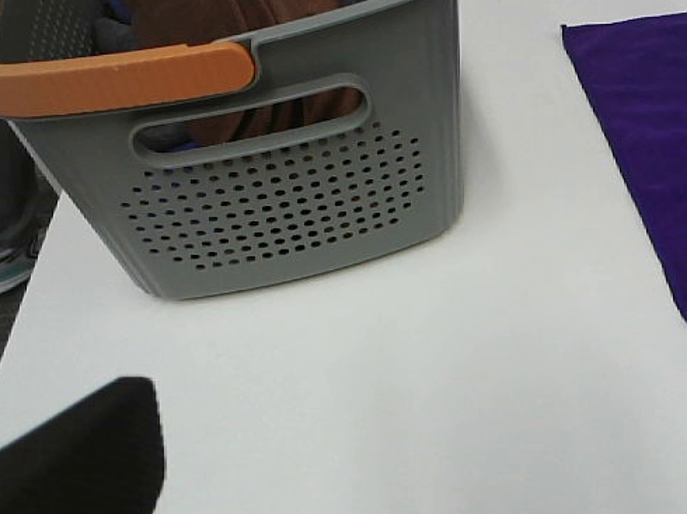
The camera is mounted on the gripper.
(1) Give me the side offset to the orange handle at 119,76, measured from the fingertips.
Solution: left: 0.138 metres
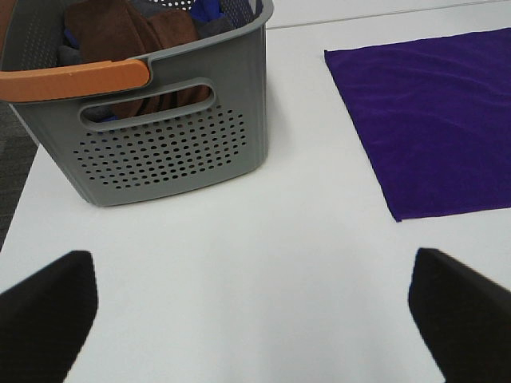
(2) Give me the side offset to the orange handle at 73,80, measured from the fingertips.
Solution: left: 0.138 metres
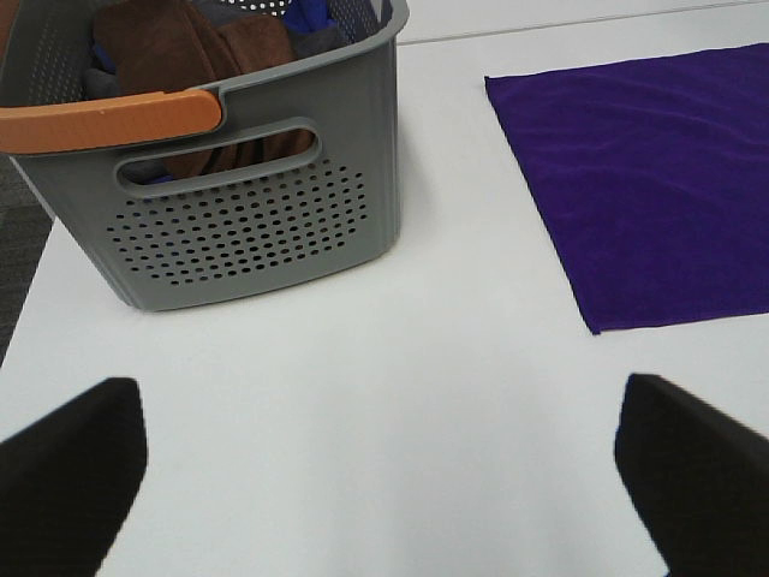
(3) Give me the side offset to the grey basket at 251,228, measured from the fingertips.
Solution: left: 0.085 metres
